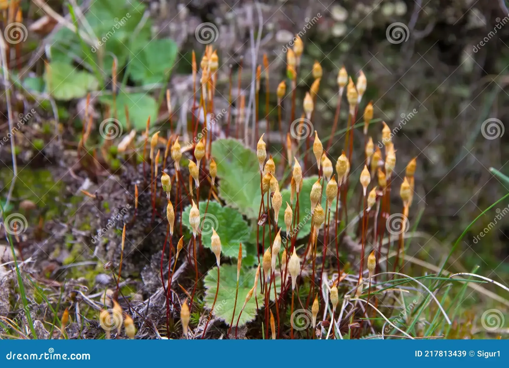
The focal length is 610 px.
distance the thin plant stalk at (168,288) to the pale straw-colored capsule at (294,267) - 3 cm
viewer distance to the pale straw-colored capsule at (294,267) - 11 cm
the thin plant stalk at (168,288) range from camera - 12 cm
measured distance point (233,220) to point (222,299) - 2 cm
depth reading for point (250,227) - 14 cm
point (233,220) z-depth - 14 cm
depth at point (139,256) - 14 cm
